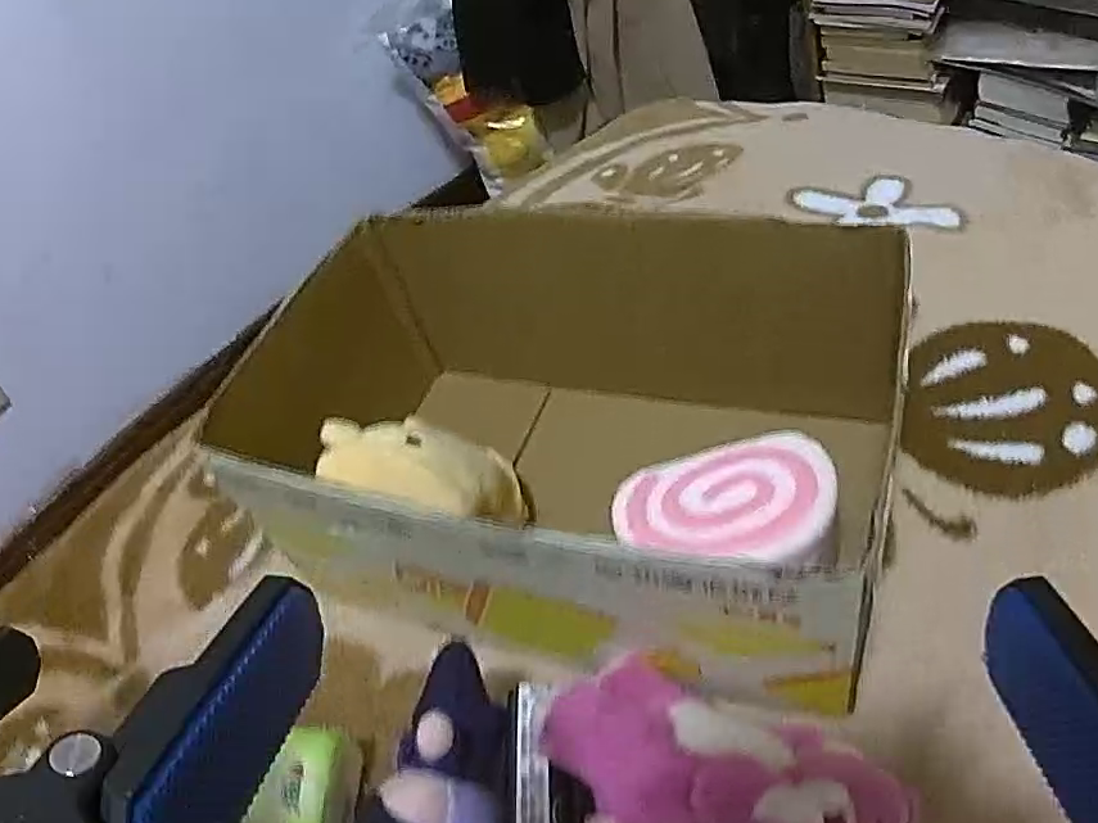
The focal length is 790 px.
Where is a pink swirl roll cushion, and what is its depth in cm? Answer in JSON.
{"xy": [730, 506], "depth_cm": 25.5}
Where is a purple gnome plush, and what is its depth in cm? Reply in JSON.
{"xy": [434, 814], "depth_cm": 20.0}
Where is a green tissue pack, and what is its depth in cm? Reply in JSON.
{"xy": [293, 795], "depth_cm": 22.9}
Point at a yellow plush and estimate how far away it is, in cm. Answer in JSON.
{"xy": [421, 467], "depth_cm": 27.3}
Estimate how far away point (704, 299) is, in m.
0.330
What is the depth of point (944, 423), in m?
0.353
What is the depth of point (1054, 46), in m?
1.009
